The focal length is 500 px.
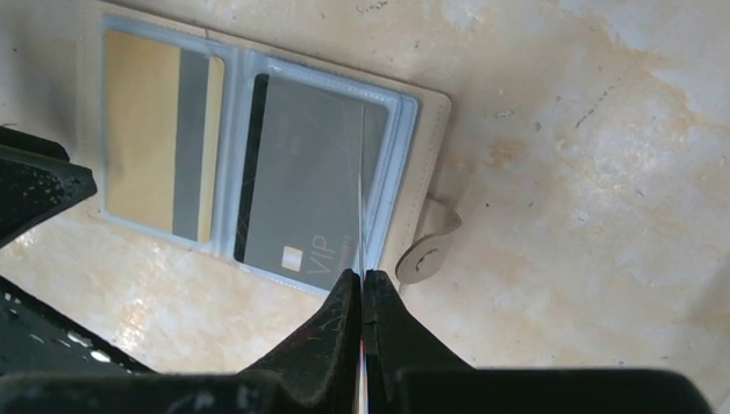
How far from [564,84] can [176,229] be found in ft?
0.598

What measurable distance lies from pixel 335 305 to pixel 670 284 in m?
0.148

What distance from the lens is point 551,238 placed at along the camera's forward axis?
0.646ft

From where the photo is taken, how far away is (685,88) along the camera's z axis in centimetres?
16.5

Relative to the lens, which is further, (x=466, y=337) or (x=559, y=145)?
(x=466, y=337)

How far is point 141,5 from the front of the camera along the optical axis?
0.683 ft

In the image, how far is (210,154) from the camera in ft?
0.731

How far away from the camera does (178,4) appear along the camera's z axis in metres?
0.204

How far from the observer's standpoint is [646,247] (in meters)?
0.188

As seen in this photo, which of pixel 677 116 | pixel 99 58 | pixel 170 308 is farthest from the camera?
pixel 170 308

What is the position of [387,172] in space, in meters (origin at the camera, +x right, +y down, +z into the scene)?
(0.009, -0.014, 0.200)

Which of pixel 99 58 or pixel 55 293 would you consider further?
pixel 55 293

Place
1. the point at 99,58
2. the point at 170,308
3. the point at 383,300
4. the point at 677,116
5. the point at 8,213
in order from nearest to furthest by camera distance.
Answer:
1. the point at 383,300
2. the point at 677,116
3. the point at 8,213
4. the point at 99,58
5. the point at 170,308

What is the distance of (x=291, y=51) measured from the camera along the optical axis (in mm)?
199

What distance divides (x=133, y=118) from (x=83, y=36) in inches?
1.55

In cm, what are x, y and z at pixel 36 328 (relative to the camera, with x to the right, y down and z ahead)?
(-19.4, 7.2, 29.9)

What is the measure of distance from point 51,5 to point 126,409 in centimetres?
24.3

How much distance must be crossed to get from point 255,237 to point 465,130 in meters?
0.102

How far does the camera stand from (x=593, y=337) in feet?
0.680

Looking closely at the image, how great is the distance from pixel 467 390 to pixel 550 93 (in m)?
0.165

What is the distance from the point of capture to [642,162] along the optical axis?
0.583 feet

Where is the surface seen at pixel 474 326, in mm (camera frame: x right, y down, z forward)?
(49, 53, 221)
